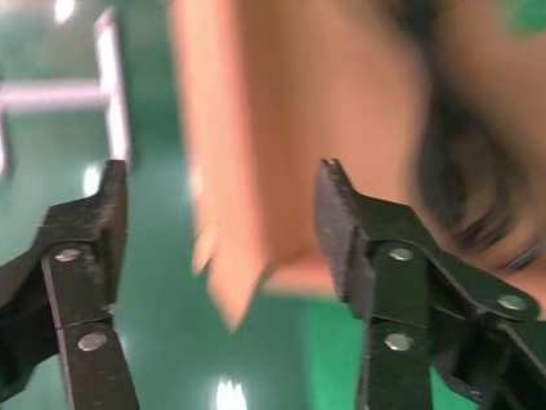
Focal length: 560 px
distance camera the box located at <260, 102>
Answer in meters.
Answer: Roughly 0.369 m.
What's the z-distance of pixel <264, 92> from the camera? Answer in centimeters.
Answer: Roughly 37.1 cm.
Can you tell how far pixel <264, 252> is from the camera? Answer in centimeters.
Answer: Roughly 37.9 cm.
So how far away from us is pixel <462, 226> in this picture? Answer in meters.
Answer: Roughly 0.333 m.
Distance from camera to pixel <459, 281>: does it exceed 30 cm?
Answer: Nope.
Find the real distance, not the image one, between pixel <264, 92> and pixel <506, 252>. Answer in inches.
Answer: Roughly 6.7 in.
